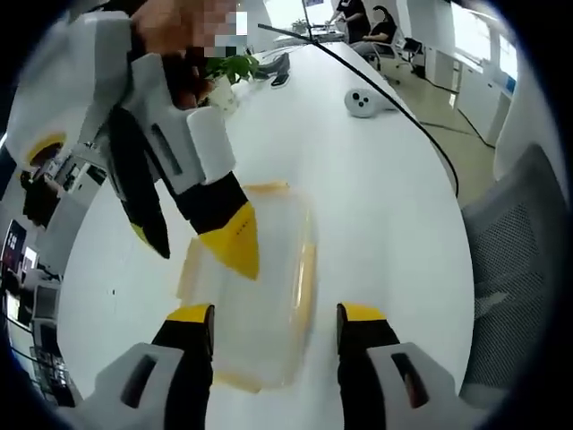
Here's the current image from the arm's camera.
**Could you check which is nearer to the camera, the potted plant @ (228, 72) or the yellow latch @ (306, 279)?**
yellow latch

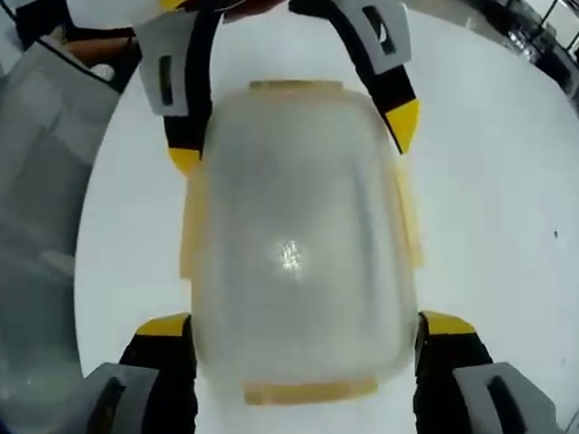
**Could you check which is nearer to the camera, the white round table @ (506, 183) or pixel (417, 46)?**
white round table @ (506, 183)

